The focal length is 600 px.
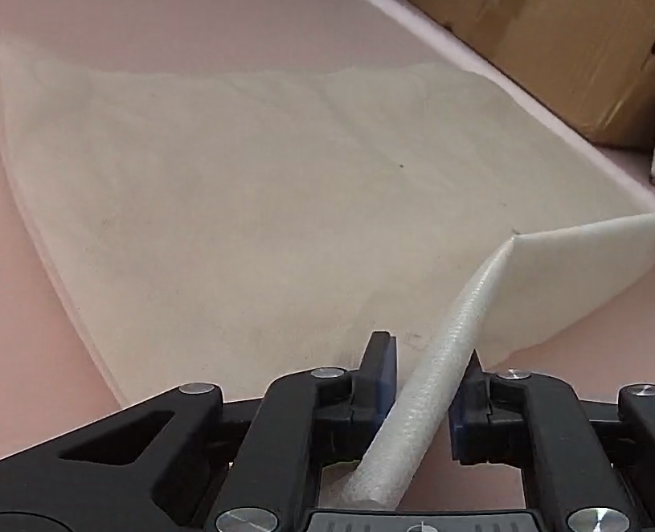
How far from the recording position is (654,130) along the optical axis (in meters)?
0.433

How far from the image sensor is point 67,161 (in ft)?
0.647

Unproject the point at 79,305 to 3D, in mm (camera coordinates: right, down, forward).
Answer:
(-69, 12, 156)

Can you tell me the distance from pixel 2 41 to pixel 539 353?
27.5cm

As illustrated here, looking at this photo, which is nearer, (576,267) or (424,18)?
(576,267)

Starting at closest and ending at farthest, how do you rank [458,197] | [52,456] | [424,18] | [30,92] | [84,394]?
[52,456] → [84,394] → [30,92] → [458,197] → [424,18]

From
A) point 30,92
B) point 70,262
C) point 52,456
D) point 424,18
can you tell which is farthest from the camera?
point 424,18

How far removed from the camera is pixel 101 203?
0.188m

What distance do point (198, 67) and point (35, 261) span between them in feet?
0.550

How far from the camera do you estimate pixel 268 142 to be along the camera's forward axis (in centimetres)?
25.3

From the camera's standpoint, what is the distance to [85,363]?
0.145 metres

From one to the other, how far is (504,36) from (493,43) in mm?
14

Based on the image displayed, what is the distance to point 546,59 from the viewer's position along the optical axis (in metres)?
0.453

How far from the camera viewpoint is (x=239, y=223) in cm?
20.6

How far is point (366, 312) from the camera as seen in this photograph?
0.634ft

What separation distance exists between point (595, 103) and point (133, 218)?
0.372m

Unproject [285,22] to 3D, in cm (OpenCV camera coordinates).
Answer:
(-3.3, -17.1, 40.0)

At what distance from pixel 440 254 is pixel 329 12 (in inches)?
11.82

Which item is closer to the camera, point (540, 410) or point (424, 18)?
point (540, 410)

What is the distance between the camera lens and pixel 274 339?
173mm

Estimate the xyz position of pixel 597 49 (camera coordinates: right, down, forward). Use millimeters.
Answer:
(207, -167, 408)

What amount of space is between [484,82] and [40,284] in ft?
1.206

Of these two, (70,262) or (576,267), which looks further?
(576,267)
